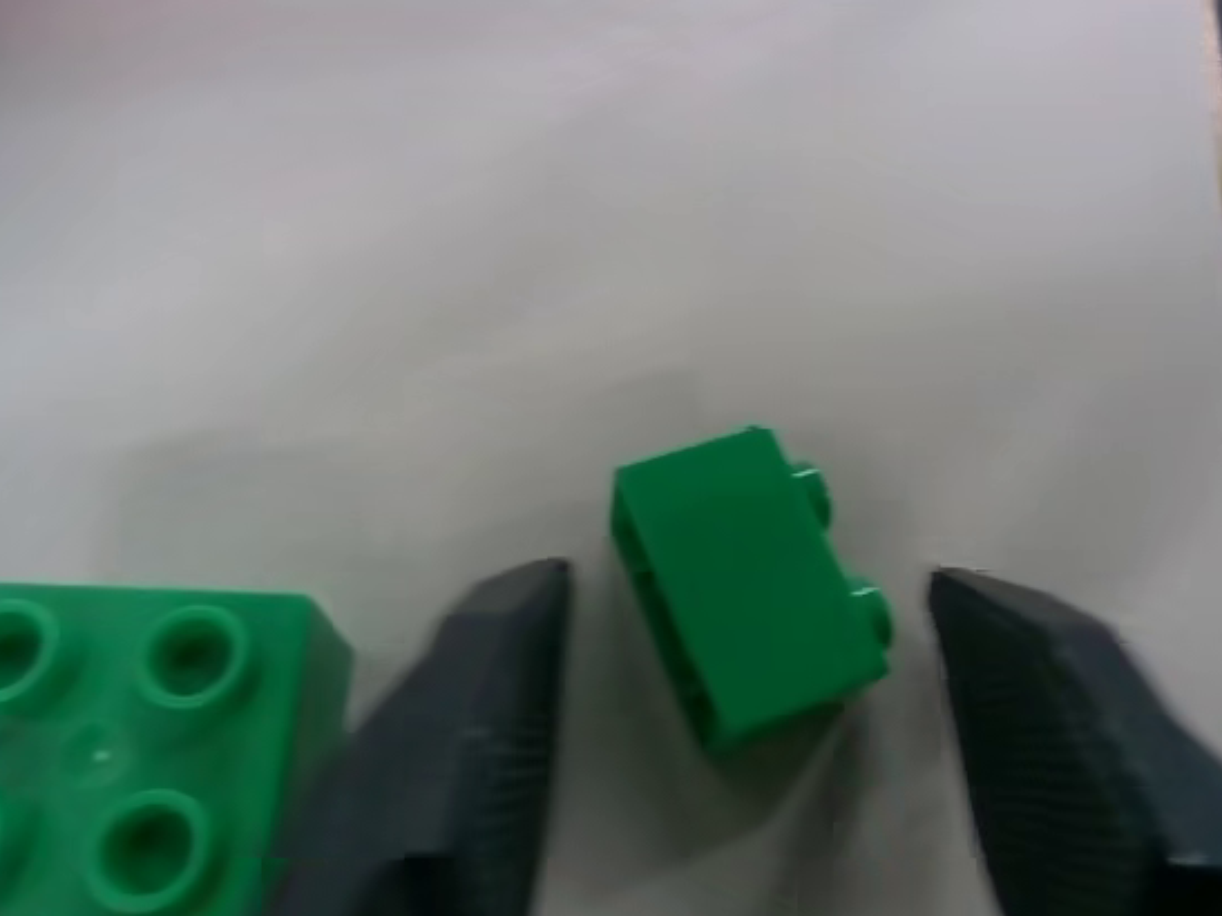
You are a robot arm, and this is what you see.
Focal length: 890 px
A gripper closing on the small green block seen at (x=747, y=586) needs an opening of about 2.2 cm.
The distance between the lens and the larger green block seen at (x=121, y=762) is 7.7 cm.
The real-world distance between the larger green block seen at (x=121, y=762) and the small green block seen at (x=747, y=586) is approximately 6.0 cm.
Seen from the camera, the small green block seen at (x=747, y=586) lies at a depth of 9.3 cm.
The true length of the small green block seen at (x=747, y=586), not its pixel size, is 3.2 cm.
